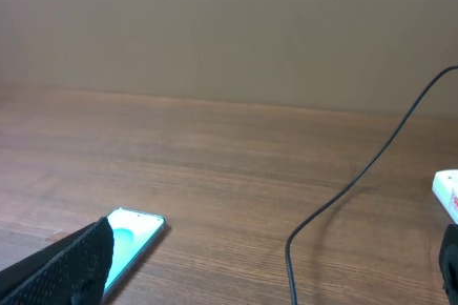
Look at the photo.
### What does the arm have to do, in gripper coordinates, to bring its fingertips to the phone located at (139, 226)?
left 143 millimeters, down 177 millimeters, forward 196 millimeters

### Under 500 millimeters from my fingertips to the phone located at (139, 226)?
yes

